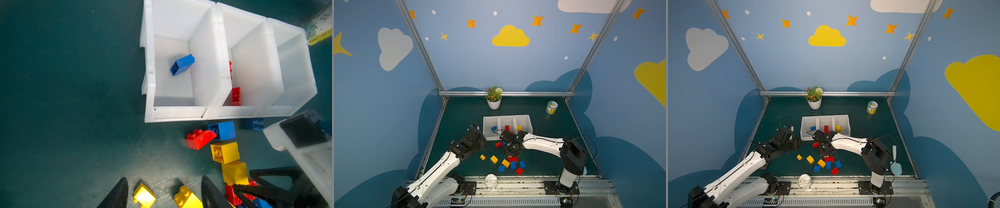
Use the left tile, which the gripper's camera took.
Operator: Please give the three-axis offset from the jaws to the bins at column 149, row 72. Give it in millimetres. No need to be exact.
Robot: left 17 mm, up 61 mm and forward 91 mm
Operator: How far does the hand need to go straight ahead to be even with the blue brick at column 182, row 64 in millimetres? No need to be exact.
Robot: 159 mm
Operator: distance left right from fingers to the blue brick at column 182, row 64 in millimetres? No need to be exact.
Robot: right 35 mm
